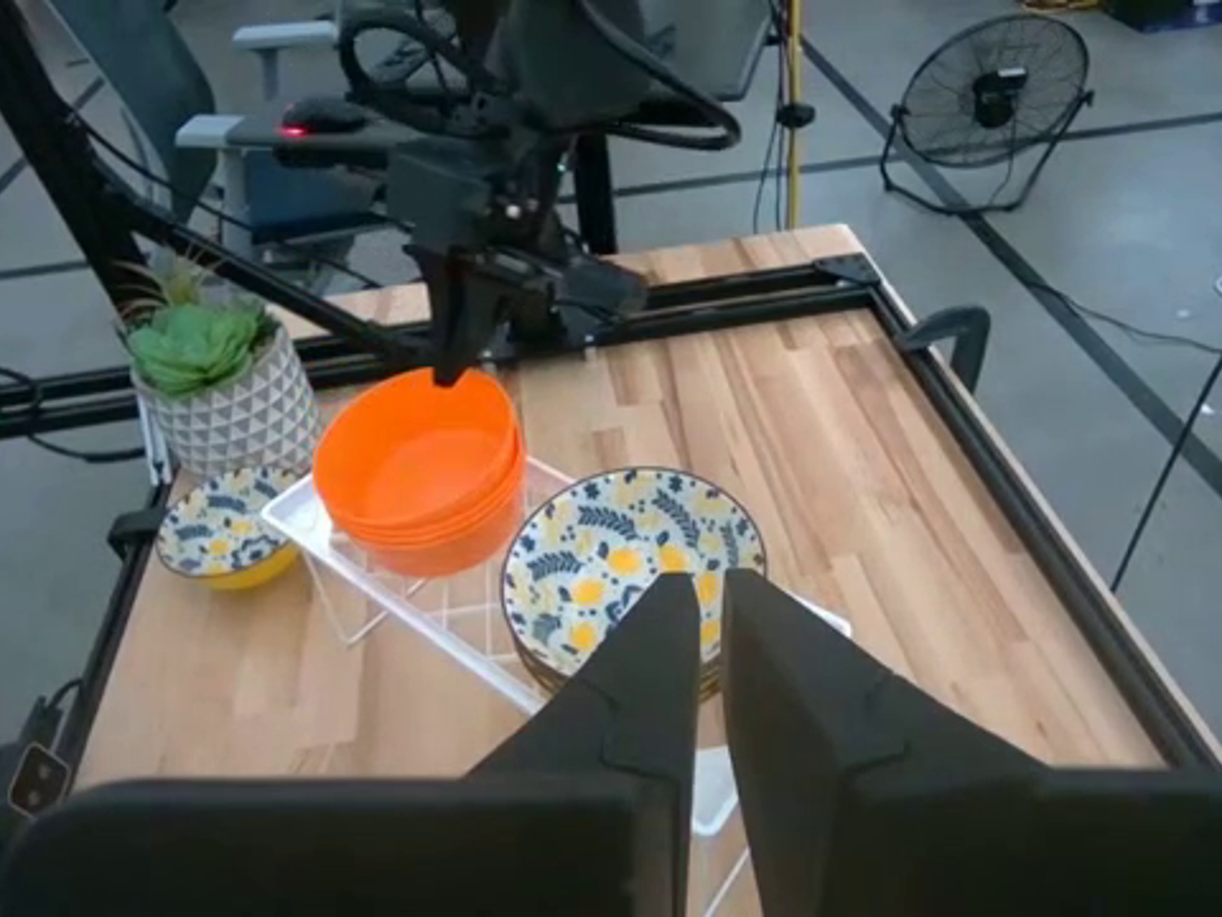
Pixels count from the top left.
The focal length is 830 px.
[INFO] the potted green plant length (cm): 18.5
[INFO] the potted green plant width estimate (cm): 12.7
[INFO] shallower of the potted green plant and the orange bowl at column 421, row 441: orange bowl
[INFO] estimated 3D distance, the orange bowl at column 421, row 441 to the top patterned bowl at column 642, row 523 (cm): 17.6
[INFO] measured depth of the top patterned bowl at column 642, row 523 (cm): 43.1
